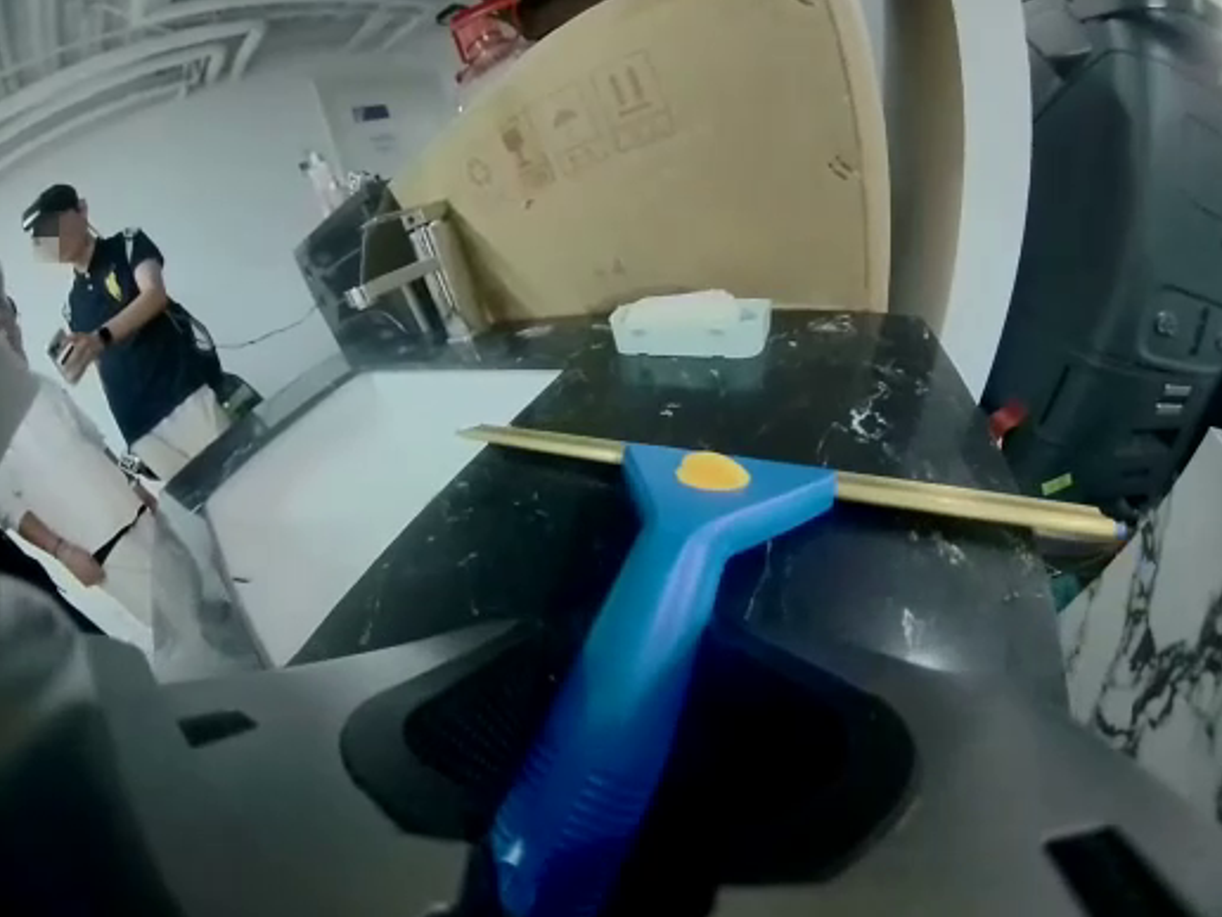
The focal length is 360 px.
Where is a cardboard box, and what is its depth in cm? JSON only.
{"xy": [669, 150], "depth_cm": 23.6}
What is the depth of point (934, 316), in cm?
42.3
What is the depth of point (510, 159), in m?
0.288
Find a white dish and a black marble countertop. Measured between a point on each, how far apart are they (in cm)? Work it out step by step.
White dish: at (690, 325), depth ~ 25.5 cm
Black marble countertop: at (882, 396), depth ~ 18.1 cm
Difference in the image plane ~ 11.7 cm
Depth difference = 25.5 - 18.1 = 7.4 cm
Distance = sqrt(difference in the image plane**2 + depth difference**2) = sqrt(11.7**2 + 7.4**2) = 13.8 cm
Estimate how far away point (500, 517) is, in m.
0.154
